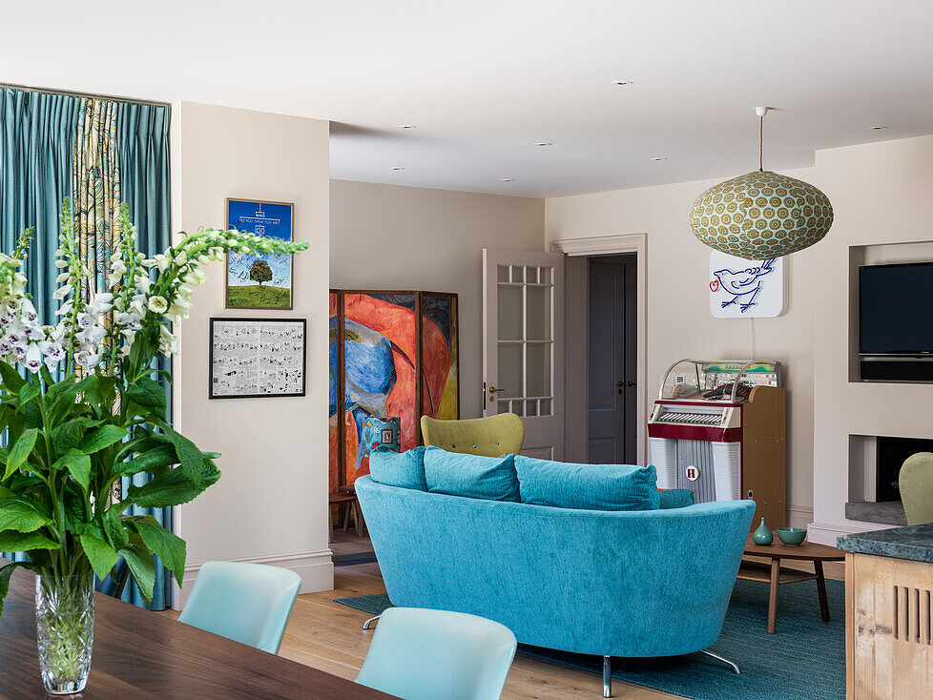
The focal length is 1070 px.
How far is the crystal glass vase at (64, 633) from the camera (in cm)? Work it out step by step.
Endpoints: (64, 575), (64, 694)
Real size: about 19.1 cm
Size in pixels = 694 - 575 = 119 px
Depth = focal length * real size / size in pixels = 1070 * 19.1 / 119 = 171.7 cm
